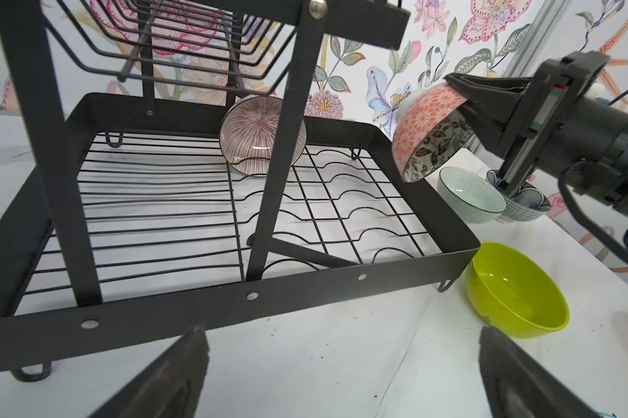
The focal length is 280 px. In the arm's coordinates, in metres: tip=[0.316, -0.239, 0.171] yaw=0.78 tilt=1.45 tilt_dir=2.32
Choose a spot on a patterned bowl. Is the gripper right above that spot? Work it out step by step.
Patterned bowl: pixel (420, 133)
Going straight down, the gripper lands: below the image
Error right in the image ~ 0.073 m
Error up in the image ~ 0.188 m
Image right, in the arm's axes = (cos(yaw), sin(yaw)) = (cos(0.78), sin(0.78)) = (0.711, 0.703)
Image up, in the arm's axes = (-sin(yaw), cos(yaw)) = (-0.703, 0.711)
Move = error right * image right + error up * image up = 0.073 * (0.711, 0.703) + 0.188 * (-0.703, 0.711) = (-0.080, 0.185) m
Goal = tip + move = (0.316, -0.239) + (-0.080, 0.185) = (0.236, -0.054) m
Length of the move = sqrt((-0.080)**2 + 0.185**2) = 0.202 m
Lined up (within 0.02 m)? 0.202 >= 0.02, so no
